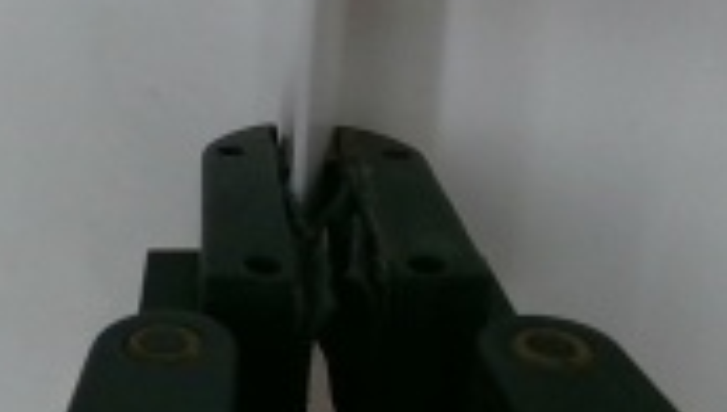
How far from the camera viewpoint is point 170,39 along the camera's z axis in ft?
0.344

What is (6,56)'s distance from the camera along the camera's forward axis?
4.25 inches

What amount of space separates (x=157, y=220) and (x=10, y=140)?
2.2 centimetres

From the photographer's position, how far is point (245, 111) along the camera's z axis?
108 millimetres

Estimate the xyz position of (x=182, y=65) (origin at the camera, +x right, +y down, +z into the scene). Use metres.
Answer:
(-0.021, -0.017, 0.105)

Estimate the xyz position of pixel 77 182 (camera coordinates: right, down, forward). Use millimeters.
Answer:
(-36, -3, 112)

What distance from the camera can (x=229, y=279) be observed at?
0.071 m

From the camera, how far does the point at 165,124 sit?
10.7 centimetres

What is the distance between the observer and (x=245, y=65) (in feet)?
0.347

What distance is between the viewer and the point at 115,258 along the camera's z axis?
117 millimetres

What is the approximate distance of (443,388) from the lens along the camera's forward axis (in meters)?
0.076

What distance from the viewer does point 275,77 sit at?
10.4 cm

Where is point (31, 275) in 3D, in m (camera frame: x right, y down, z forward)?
(-0.045, 0.010, 0.120)
